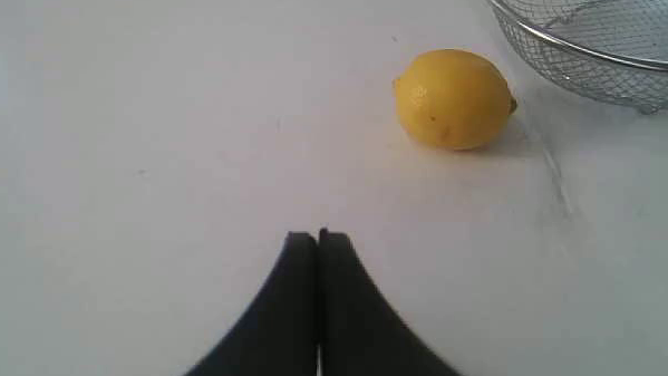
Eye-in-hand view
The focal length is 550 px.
For the fingers to line up with the lemon at (454, 98), the hand should shift 0.072 m right.
The fingertips would come level with the lemon at (454, 98) after a forward move of 0.165 m.
